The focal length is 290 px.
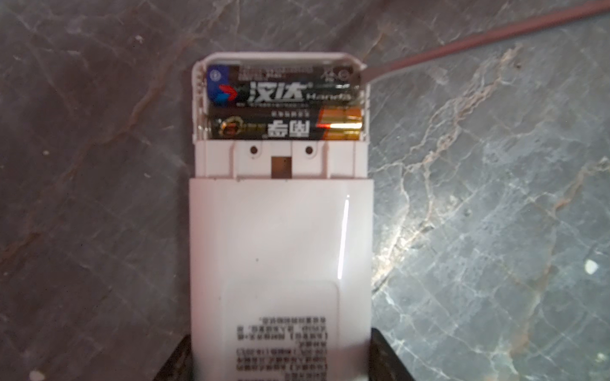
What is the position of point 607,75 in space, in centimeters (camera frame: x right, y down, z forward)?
(10.6, -3.8, 11.1)

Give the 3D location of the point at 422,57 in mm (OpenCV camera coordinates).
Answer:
(40, -43, 102)

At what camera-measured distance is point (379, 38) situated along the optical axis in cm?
10.0

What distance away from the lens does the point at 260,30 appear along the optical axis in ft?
0.31

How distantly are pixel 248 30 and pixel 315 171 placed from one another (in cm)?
5.2

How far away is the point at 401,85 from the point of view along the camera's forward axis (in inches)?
4.01

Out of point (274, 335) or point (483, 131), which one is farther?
point (483, 131)

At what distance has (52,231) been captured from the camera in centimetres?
8.9

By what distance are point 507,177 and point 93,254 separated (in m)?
0.14

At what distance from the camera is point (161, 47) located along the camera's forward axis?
0.298 feet

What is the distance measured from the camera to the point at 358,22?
0.325 ft

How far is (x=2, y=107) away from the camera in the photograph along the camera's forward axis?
8.5cm

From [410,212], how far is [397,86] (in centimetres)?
4.1

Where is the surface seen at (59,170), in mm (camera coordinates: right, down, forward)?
(-82, -6, 88)

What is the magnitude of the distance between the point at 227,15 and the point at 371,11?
49 mm

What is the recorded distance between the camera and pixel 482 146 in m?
0.11

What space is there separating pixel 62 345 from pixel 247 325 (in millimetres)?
67

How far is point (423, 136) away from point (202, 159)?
75 millimetres

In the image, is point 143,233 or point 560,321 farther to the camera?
point 560,321

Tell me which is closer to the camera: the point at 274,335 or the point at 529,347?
the point at 274,335

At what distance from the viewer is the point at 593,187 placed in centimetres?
11.2
